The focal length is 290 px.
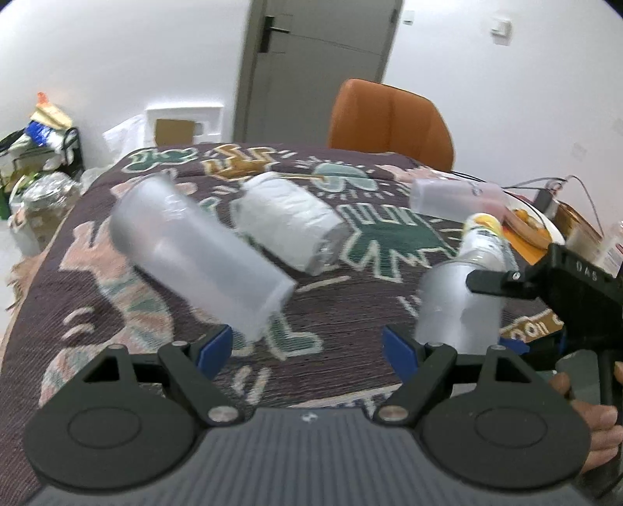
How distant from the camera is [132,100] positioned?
121.7 cm

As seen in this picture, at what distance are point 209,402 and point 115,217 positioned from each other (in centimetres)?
19.4

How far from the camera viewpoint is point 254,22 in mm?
1138

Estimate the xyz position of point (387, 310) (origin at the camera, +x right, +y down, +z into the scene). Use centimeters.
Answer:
(7.6, 4.9, 26.8)

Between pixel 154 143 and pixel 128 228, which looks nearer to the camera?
pixel 128 228

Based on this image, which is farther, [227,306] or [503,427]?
[227,306]

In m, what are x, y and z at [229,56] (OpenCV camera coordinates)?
(-0.424, -1.101, 1.243)

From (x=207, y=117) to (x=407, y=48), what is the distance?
1.22m

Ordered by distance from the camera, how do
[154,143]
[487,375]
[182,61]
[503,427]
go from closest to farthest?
[503,427], [487,375], [182,61], [154,143]

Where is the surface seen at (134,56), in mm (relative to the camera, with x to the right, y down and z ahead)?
(-929, -1089, 1048)

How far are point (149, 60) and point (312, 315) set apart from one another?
1644 millimetres

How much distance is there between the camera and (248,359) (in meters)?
0.20

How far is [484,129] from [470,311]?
1.12 m

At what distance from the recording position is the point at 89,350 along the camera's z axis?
6.70 inches

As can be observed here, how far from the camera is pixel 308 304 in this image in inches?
10.13

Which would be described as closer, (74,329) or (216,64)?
(74,329)

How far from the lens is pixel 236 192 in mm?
368

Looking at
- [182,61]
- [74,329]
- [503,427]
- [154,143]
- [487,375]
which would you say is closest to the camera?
[503,427]

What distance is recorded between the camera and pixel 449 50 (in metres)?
0.99

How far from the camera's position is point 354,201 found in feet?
1.35

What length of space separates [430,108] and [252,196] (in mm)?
851

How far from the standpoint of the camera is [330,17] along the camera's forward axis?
3.963 ft

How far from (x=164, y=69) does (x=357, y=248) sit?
1562 millimetres
